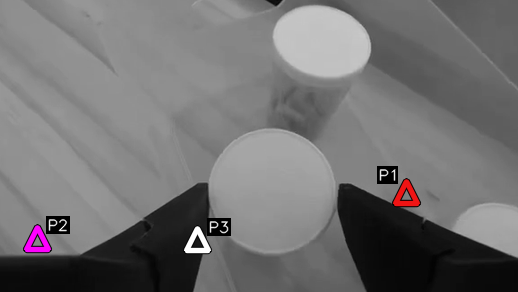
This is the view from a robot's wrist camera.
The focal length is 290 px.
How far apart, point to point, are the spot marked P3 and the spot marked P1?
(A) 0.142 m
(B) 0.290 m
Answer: A
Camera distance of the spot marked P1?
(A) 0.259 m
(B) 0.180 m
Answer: B
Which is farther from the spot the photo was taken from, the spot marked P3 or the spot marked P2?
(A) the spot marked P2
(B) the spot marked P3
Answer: A
